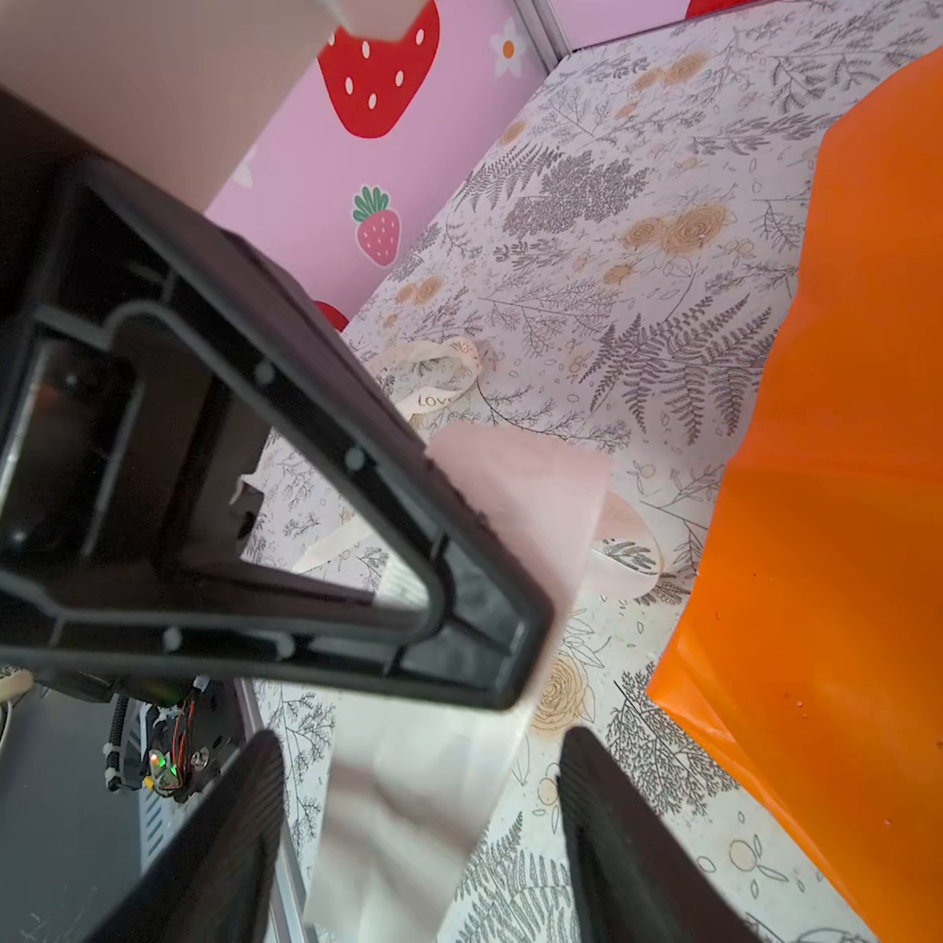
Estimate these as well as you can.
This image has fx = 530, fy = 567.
1. How far is the orange wrap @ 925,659 from the end of the gripper fingers (centimetres)? Just the number.
18.0
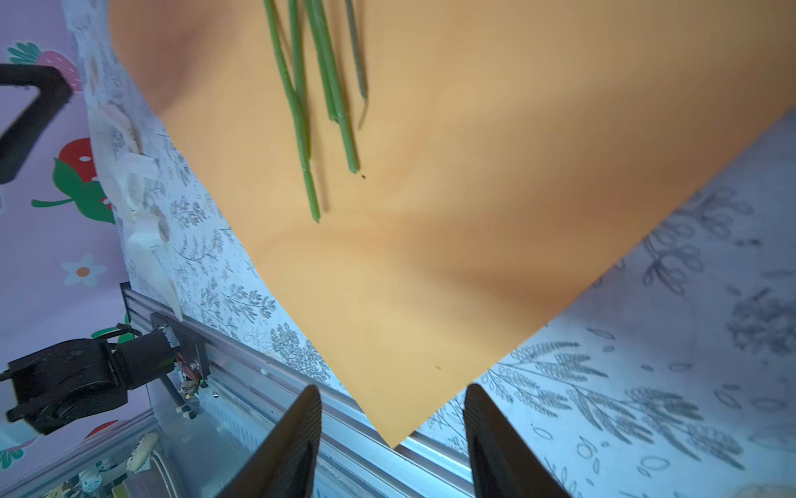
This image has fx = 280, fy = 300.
2. How far is the orange paper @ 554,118 from the end of the gripper fingers (centimetres)? Just the number.
11.4
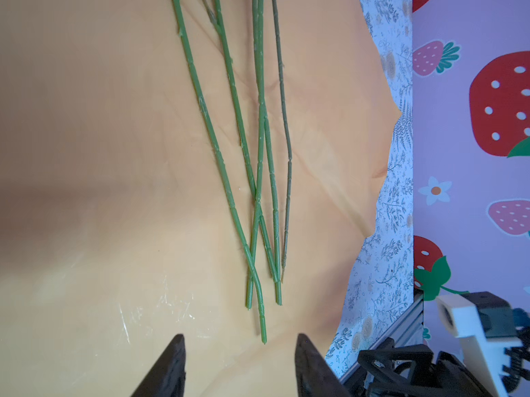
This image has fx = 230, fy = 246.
3. How far is the stem @ 261,306 from the end of the gripper fingers (centimetres)? Just the number.
14.9
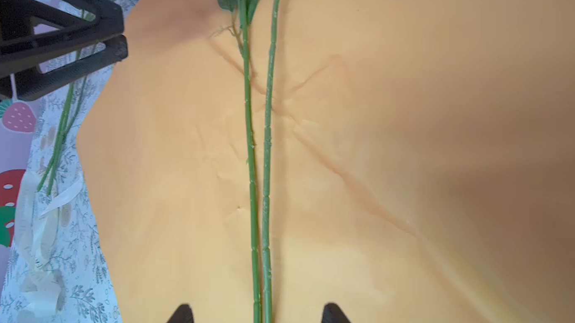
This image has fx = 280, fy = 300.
4. How far is the orange wrapping sheet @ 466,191 from the end of the gripper fingers (centimetres)? Just the number.
13.1
